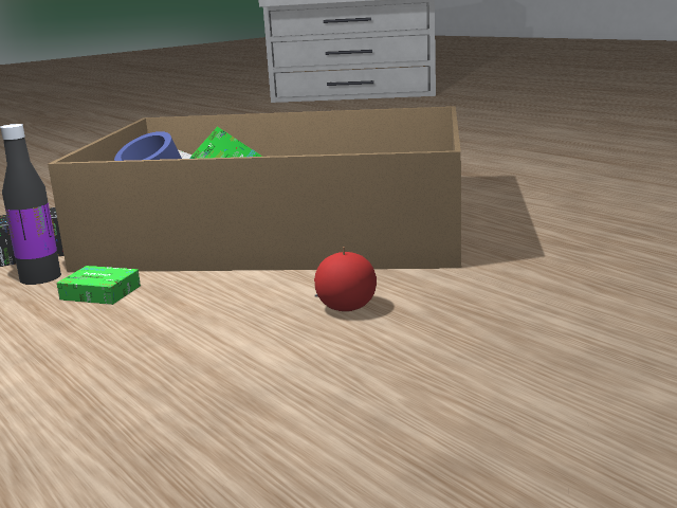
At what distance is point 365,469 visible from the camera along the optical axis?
0.683 meters

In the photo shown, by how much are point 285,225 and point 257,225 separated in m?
0.041

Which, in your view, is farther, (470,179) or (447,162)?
(470,179)

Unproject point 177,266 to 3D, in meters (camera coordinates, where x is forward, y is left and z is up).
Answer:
(1.190, 0.243, -0.018)

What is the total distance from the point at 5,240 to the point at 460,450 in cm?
86.1

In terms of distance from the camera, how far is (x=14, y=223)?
1143mm

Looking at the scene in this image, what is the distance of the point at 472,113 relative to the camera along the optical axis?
237.8cm

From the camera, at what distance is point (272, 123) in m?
1.499

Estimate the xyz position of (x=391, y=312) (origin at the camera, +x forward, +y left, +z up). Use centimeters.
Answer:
(100.0, -6.8, -7.4)

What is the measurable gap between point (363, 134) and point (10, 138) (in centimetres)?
63.4

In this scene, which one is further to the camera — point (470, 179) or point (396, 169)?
point (470, 179)

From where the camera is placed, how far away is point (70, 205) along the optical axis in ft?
3.865

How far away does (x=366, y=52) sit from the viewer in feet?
8.867

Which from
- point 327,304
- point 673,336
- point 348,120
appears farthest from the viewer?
point 348,120

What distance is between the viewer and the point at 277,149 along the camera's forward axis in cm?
151.5

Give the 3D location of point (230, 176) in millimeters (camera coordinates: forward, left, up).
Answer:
(1132, 155, 111)

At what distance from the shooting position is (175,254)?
1184 mm

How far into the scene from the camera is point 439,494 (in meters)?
0.644

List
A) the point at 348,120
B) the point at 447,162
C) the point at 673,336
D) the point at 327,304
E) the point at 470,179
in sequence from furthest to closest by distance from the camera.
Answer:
1. the point at 470,179
2. the point at 348,120
3. the point at 447,162
4. the point at 327,304
5. the point at 673,336

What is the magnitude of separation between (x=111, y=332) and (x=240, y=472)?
37.1 centimetres

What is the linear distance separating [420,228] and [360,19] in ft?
5.642

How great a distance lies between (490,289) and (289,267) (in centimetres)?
29.9
